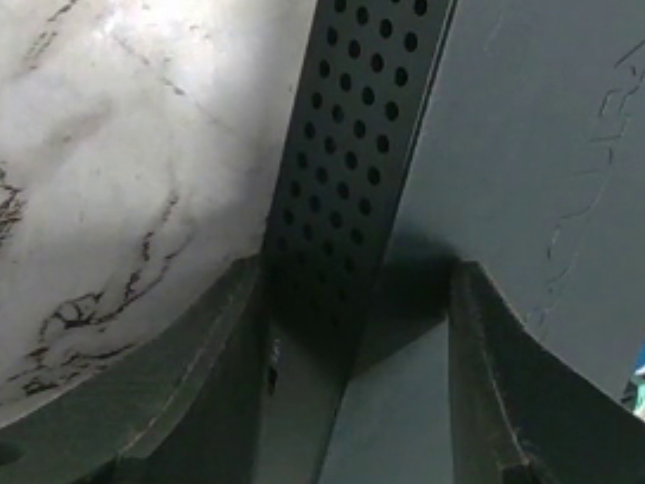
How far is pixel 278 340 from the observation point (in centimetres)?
15.1

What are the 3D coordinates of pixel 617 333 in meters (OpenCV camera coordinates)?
(0.065, 0.020, 0.201)

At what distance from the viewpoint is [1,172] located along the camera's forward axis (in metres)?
0.12

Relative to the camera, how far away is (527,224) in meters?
0.15

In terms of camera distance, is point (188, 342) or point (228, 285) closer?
point (188, 342)

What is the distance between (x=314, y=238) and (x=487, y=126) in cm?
3.1

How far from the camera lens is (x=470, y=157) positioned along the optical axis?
0.13 m

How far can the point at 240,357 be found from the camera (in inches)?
4.57

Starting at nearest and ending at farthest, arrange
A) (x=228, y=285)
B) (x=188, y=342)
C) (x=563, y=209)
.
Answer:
(x=188, y=342) → (x=228, y=285) → (x=563, y=209)

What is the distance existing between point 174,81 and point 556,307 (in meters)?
0.09

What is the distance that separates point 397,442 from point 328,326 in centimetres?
3.1

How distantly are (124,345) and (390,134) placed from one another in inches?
2.10

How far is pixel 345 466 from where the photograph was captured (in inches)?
6.12

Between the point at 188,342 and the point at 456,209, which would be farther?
the point at 456,209

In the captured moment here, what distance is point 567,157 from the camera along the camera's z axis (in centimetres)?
15.1

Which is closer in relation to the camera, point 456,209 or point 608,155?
point 456,209

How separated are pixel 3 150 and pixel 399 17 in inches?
2.07

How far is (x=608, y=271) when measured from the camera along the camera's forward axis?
0.18m

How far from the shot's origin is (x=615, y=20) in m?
0.14

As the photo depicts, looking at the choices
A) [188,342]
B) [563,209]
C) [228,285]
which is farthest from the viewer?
[563,209]

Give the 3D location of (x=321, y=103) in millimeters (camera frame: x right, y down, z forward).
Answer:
(0, -21, 137)

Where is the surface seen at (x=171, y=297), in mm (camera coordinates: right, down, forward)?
(-23, 8, 147)

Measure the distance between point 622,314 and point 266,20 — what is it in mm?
109
